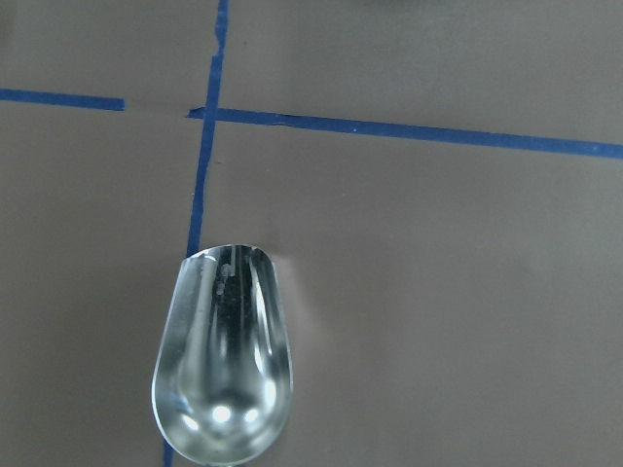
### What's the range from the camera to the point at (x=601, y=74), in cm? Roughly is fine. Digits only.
32

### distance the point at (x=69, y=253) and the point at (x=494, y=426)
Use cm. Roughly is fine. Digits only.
35

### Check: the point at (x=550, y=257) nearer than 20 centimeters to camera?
No

